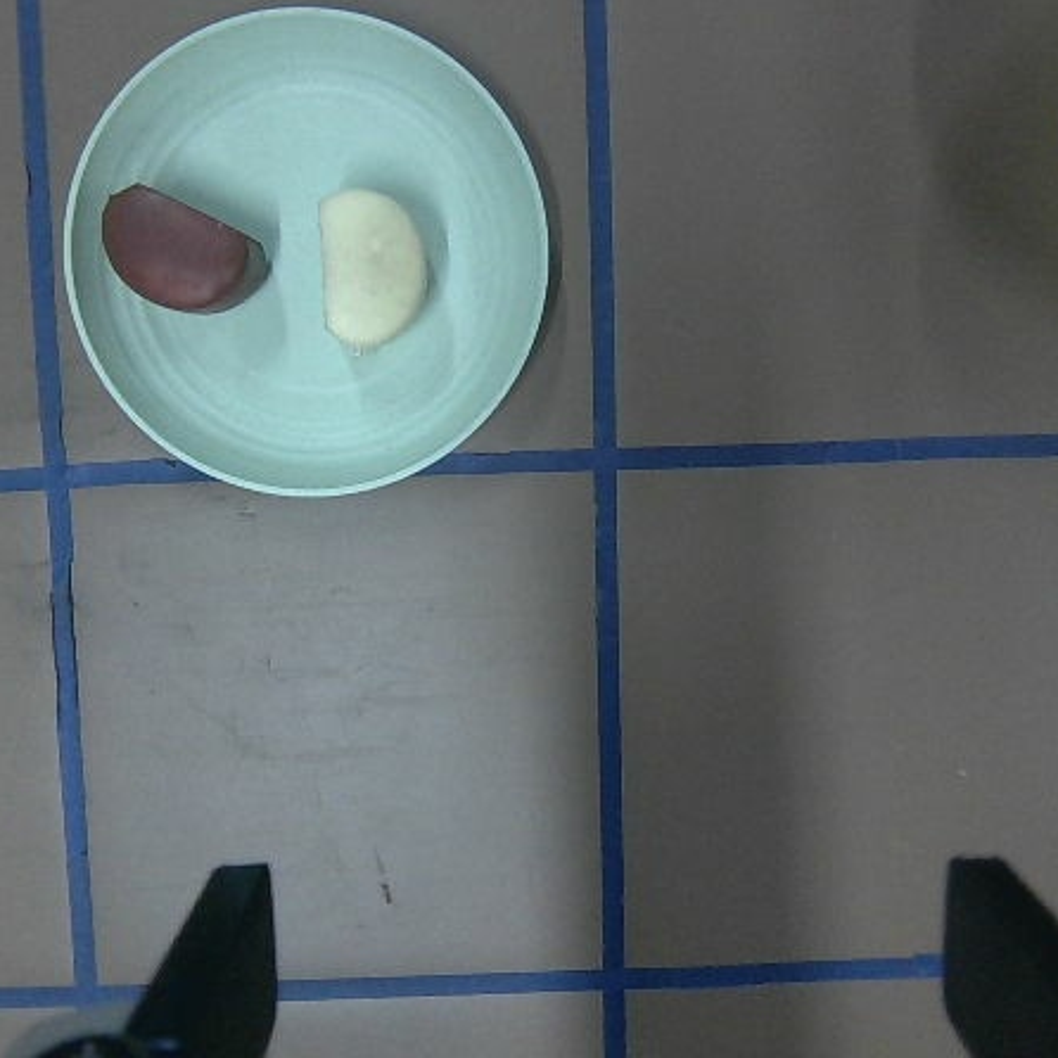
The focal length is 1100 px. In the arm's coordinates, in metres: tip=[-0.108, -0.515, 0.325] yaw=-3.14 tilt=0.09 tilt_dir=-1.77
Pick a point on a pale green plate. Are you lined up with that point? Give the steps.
Pale green plate: at (269, 110)
Where the gripper would land: (538, 601)
Gap right in the picture ≈ -0.112 m
Gap up in the picture ≈ 0.213 m
Picture right, in the arm's axes = (cos(yaw), sin(yaw)) = (cos(-3.14), sin(-3.14)) = (-1.000, -0.002)
Picture up, in the arm's axes = (-sin(yaw), cos(yaw)) = (0.002, -1.000)
Move = gap right · picture right + gap up · picture up = -0.112 · (-1.000, -0.002) + 0.213 · (0.002, -1.000) = (0.112, -0.213) m
New position = tip + move = (-0.108, -0.515) + (0.112, -0.213) = (0.004, -0.728) m
Distance to move = √(0.112² + (-0.213)²) = 0.241 m
Lined up (within 0.02 m)? 0.241 ≥ 0.02, so no
